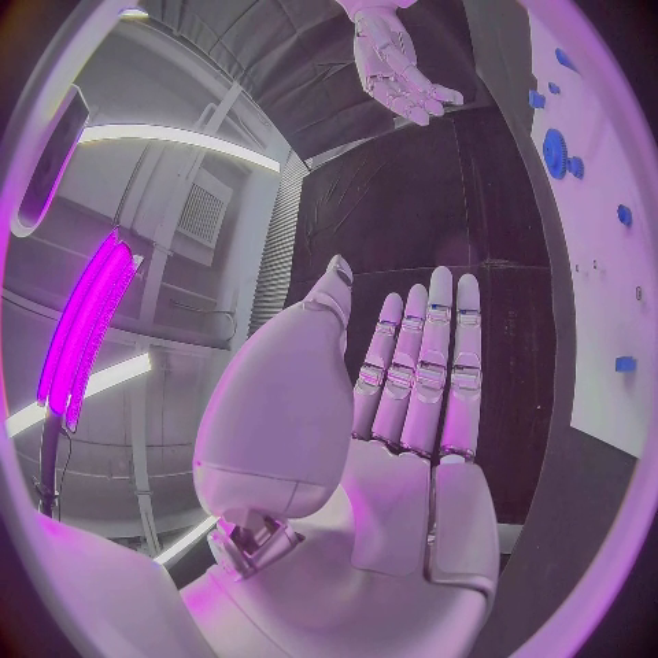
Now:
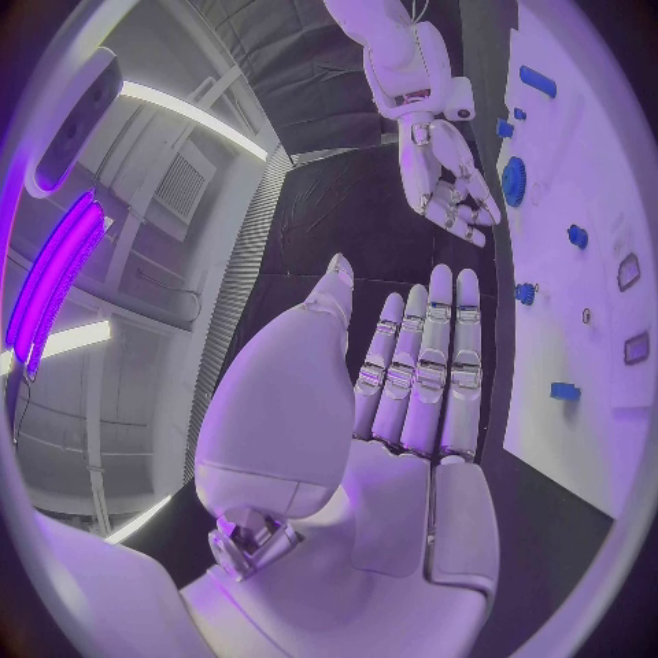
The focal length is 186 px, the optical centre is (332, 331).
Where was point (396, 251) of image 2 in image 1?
[430, 236]
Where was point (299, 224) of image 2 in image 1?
[325, 226]
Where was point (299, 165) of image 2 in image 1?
[315, 168]
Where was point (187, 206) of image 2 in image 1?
[210, 231]
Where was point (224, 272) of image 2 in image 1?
[254, 287]
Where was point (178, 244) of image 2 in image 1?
[207, 269]
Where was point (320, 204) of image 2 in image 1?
[343, 203]
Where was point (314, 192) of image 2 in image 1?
[335, 191]
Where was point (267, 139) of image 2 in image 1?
[278, 150]
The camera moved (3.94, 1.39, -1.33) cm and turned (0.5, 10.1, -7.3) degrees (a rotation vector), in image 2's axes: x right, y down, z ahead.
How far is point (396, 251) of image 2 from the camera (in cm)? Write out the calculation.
Same point in image 1: (430, 236)
Lens distortion: too large to triangulate
Depth by eye ≈ 77.5 cm
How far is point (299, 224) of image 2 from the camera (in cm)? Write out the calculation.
Same point in image 1: (325, 226)
Lens distortion: too large to triangulate
Depth by eye ≈ 109.1 cm
